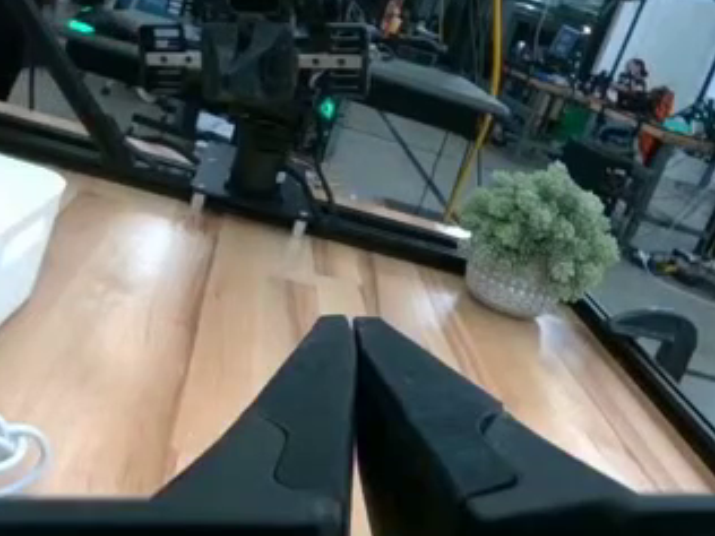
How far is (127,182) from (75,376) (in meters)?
0.36

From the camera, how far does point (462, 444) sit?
0.07 metres

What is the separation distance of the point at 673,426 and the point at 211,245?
41.6 cm

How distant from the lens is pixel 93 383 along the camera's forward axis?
413mm

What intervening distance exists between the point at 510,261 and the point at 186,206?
0.32 metres

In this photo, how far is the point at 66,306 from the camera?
476mm

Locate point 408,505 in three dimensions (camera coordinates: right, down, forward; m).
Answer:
(0.005, 0.025, 0.079)

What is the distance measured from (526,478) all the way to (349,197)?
0.83 metres

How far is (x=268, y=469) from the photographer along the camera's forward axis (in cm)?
6.3

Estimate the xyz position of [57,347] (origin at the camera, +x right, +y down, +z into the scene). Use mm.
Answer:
(-182, 48, 433)

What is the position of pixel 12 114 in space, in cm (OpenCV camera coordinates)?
(-38.7, -17.2, 77.9)

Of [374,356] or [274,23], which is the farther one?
[274,23]

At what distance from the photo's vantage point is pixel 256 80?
20.78 inches

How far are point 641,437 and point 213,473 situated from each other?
23.08 inches

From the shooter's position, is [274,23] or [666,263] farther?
[666,263]

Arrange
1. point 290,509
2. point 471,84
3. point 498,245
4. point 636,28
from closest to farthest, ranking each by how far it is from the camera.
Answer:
point 290,509
point 498,245
point 471,84
point 636,28

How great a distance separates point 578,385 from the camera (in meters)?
0.64

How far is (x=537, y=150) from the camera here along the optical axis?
5.21 metres

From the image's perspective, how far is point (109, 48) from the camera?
3.674 ft

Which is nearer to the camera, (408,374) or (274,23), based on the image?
(408,374)

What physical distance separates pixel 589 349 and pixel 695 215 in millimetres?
4712

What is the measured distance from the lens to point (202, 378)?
45.6 centimetres

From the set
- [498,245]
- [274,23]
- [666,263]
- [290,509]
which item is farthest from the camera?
[666,263]
